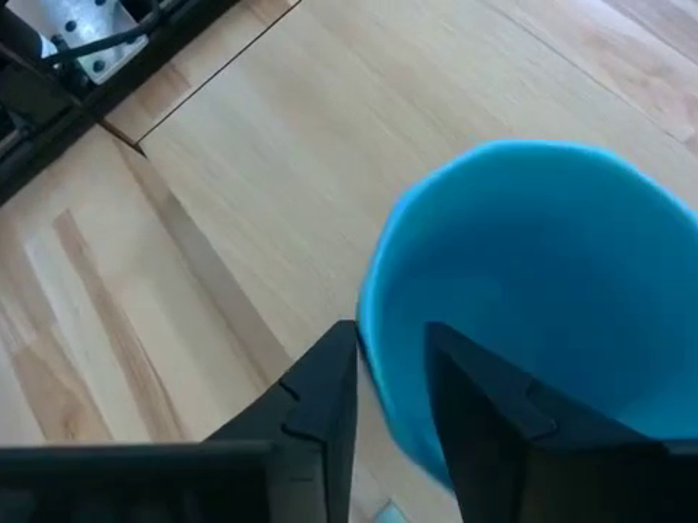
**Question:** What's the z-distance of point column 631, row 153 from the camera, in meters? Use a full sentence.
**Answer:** The range from the camera to point column 631, row 153 is 0.207 m.

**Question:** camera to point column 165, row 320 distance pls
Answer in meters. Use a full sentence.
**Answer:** Point column 165, row 320 is at a depth of 0.300 m.

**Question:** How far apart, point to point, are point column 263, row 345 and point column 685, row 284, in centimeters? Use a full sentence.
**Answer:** Measured point to point, point column 263, row 345 and point column 685, row 284 are 21.5 cm apart.

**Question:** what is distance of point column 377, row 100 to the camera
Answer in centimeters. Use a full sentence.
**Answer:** Point column 377, row 100 has a depth from the camera of 24.8 cm.

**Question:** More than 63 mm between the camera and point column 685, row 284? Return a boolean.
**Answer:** True

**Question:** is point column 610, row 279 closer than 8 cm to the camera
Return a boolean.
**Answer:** False

